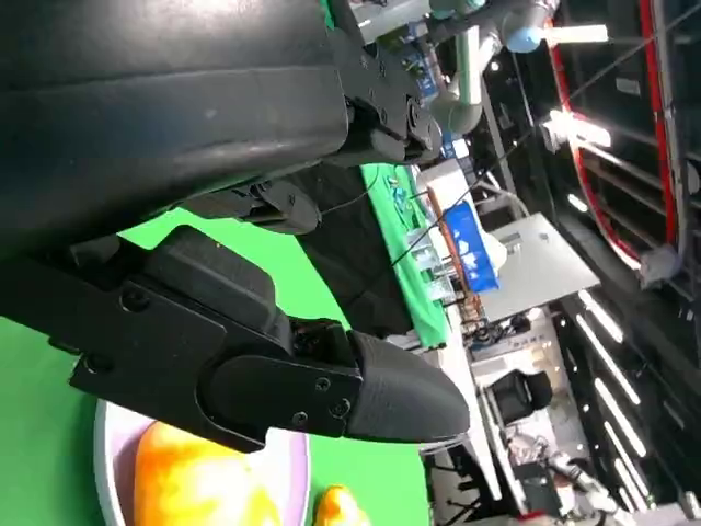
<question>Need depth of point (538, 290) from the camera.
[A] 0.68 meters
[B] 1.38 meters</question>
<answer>[B]</answer>
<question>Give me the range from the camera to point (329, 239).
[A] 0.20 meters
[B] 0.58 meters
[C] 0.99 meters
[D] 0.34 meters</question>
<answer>[C]</answer>
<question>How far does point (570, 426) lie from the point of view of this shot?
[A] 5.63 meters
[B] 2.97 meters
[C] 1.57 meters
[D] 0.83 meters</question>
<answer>[A]</answer>
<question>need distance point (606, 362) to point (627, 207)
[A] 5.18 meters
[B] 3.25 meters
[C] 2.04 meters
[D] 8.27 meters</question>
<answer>[C]</answer>
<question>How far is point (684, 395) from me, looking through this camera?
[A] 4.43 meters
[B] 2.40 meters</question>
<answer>[A]</answer>
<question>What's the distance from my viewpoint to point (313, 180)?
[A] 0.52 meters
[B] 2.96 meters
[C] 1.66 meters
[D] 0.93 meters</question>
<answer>[D]</answer>
